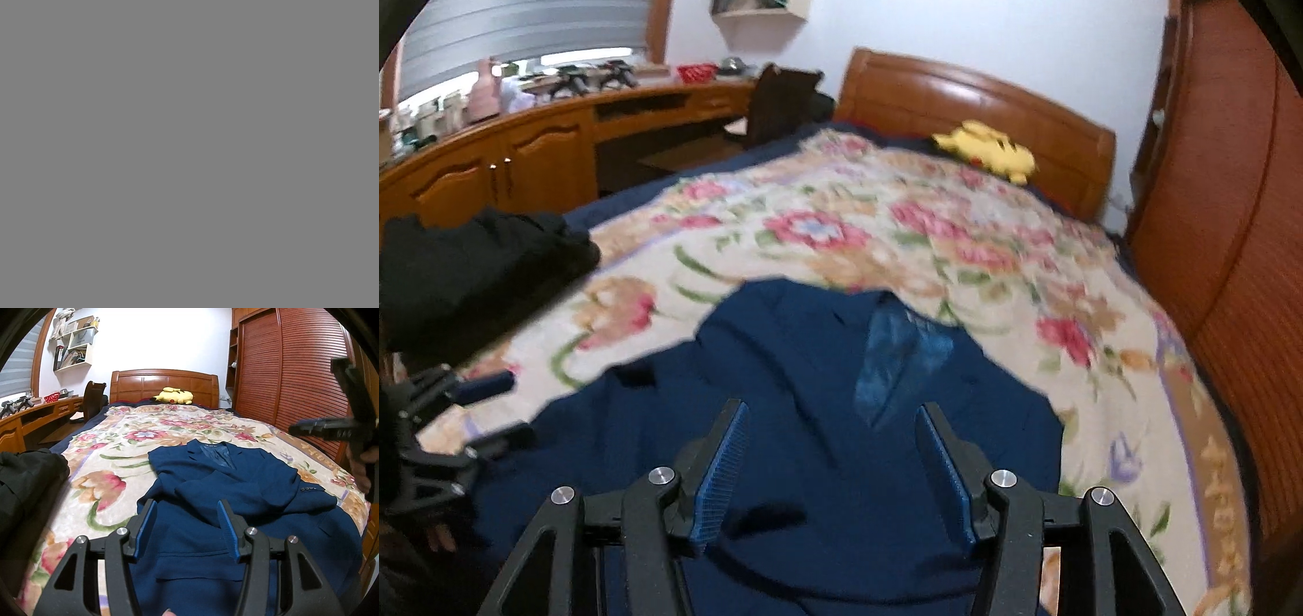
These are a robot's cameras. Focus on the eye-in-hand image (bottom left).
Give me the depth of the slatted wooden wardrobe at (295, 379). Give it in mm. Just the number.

760

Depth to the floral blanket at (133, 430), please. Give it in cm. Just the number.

72

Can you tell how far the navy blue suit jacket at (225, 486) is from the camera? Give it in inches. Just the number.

12

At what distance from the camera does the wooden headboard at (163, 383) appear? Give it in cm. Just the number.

166

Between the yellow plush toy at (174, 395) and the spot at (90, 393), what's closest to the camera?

spot at (90, 393)

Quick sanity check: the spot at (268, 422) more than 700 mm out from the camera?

Yes

